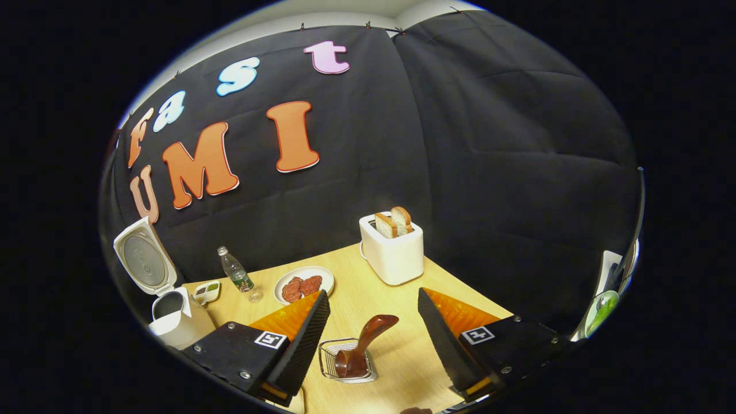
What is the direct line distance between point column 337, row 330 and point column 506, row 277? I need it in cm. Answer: 66.5 cm
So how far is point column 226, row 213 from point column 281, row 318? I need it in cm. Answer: 67.7 cm
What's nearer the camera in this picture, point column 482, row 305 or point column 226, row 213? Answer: point column 482, row 305
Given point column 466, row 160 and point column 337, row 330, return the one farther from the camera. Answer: point column 466, row 160
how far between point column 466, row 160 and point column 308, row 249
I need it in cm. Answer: 74.4 cm
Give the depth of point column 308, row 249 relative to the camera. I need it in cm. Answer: 72.0 cm
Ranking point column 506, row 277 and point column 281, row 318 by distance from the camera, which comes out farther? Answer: point column 506, row 277
